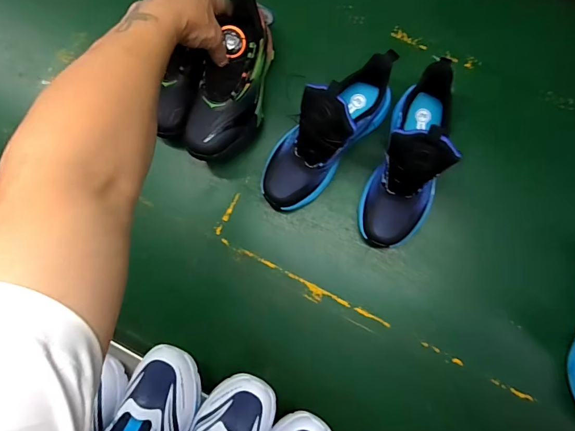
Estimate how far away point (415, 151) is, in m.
0.459
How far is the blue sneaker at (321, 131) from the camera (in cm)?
52.1
